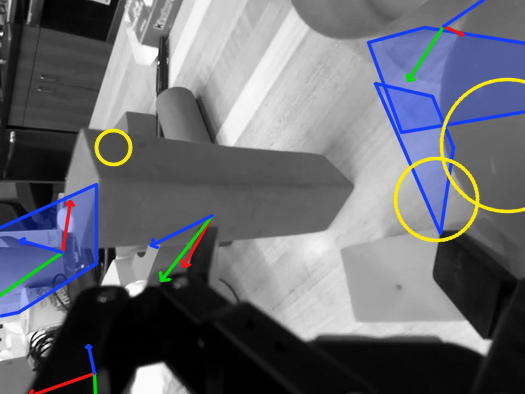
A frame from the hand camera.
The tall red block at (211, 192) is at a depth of 17.2 cm.
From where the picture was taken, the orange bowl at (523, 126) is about 16.7 cm away.
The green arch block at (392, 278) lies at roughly 19.3 cm from the camera.
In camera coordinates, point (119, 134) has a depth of 16.9 cm.
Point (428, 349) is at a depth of 9.3 cm.
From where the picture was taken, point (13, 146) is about 338.9 cm away.
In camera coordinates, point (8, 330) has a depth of 102.4 cm.
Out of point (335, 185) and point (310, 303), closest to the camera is point (335, 185).
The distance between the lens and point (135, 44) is 46.6 cm.
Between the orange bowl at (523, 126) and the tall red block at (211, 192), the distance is 13.2 cm.
